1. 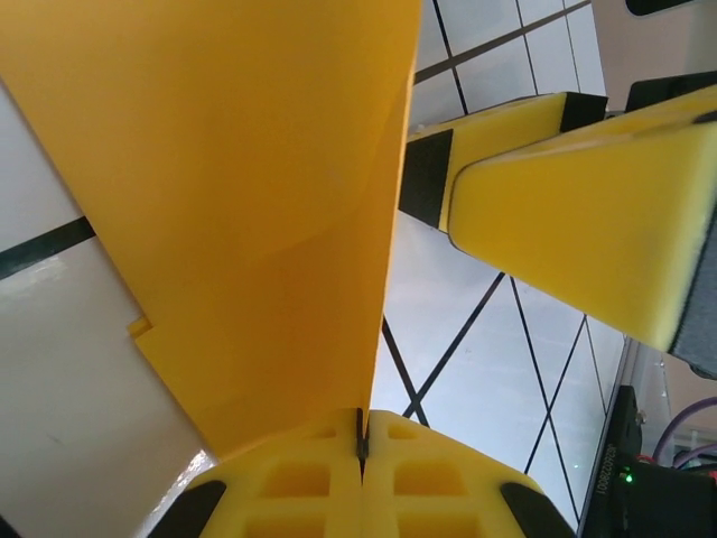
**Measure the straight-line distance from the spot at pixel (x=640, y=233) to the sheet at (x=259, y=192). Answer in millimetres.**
80 mm

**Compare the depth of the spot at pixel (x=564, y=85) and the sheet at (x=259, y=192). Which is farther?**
the spot at pixel (x=564, y=85)

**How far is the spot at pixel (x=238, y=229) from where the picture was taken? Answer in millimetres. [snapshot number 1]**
104 mm

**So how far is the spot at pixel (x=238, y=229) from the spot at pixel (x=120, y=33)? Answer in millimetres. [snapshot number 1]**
45 mm

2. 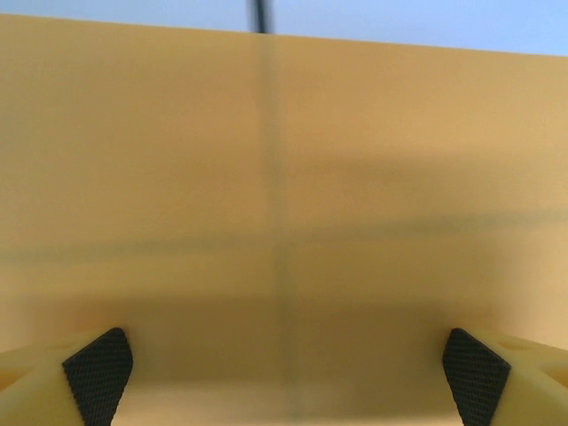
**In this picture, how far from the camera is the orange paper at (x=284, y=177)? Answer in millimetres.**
85 mm

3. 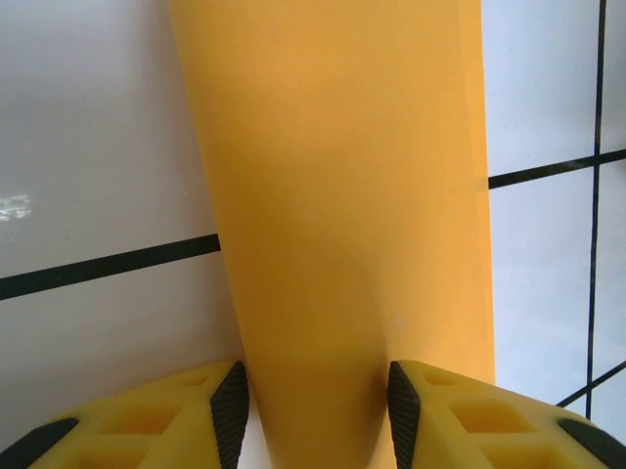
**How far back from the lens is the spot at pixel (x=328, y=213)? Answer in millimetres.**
91 mm

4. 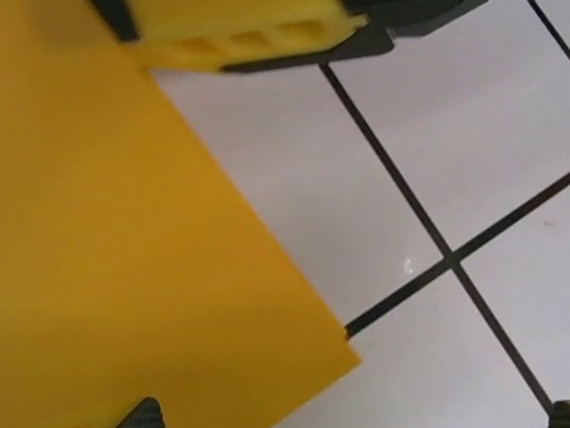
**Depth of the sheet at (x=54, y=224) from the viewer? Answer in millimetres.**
161 mm

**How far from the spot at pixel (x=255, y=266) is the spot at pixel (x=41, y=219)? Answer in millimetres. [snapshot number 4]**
58 mm

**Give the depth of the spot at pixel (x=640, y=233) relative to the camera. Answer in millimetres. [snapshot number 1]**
65 mm

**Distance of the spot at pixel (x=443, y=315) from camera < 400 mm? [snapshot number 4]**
yes

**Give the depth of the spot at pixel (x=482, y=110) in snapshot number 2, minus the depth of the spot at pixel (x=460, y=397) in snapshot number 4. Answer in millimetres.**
-87 mm

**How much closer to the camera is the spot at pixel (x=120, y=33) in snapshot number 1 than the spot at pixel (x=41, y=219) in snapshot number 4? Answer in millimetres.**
75 mm

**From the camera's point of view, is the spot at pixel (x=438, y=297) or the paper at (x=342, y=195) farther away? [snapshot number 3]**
the spot at pixel (x=438, y=297)

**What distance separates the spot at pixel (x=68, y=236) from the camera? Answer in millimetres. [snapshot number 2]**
87 mm

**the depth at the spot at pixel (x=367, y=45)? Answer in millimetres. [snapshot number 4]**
122 mm

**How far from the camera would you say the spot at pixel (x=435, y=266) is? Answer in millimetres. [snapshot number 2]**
91 mm

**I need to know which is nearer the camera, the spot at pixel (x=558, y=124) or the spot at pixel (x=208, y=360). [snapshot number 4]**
the spot at pixel (x=208, y=360)

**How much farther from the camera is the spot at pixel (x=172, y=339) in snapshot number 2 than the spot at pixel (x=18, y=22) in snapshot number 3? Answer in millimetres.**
26 mm

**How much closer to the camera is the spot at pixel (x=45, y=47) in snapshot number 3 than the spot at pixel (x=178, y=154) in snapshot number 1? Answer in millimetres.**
27 mm

